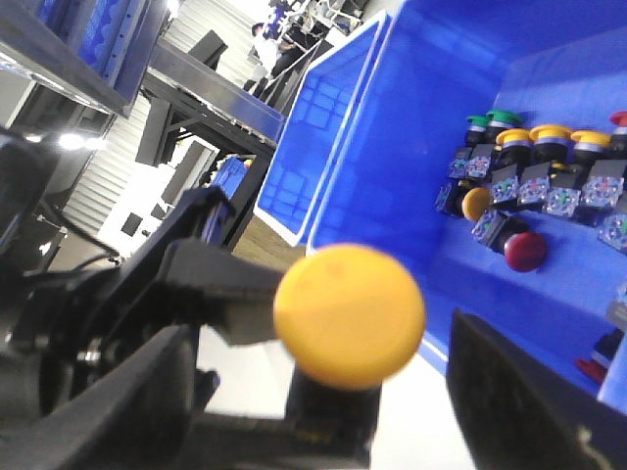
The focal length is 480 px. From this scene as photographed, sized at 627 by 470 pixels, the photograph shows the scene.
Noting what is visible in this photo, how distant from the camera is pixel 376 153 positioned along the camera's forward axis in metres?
0.576

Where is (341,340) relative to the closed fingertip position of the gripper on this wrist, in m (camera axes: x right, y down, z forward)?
(0.005, -0.004, -0.004)

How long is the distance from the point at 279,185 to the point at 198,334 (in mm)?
800

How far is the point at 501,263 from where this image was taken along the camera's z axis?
0.478 meters

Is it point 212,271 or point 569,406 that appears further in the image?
point 212,271

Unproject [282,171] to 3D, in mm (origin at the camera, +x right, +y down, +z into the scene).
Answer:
(-70, -107, 965)

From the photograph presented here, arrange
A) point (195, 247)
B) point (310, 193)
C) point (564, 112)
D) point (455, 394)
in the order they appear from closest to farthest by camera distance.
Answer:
point (455, 394)
point (195, 247)
point (564, 112)
point (310, 193)

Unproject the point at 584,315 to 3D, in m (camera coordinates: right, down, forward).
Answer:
(0.204, 0.070, 0.371)

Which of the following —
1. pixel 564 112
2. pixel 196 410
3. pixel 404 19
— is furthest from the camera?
pixel 404 19

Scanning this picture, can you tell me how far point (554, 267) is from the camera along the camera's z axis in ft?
1.352

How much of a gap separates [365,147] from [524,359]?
1.631 ft

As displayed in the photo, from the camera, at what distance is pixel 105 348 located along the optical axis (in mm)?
153

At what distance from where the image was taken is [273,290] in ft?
0.492

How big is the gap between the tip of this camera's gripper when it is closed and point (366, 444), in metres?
0.044

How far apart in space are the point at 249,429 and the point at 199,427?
0.59 inches

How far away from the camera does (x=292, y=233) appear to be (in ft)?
2.163

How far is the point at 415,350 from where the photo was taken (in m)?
0.114

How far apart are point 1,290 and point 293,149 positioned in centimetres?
82.7

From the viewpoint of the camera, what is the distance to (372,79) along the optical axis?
0.563 meters

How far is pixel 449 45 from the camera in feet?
1.867

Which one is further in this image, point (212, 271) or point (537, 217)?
point (537, 217)

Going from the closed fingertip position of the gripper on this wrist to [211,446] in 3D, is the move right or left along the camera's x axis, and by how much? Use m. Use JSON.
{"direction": "left", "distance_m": 0.032}

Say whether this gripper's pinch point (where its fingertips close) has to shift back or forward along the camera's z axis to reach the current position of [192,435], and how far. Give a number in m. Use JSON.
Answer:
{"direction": "forward", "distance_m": 0.024}

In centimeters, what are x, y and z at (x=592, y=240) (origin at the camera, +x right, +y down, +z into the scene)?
(21.9, 1.2, 38.6)

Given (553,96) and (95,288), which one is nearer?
(95,288)

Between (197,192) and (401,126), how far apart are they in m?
0.405

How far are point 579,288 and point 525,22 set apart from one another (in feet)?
0.914
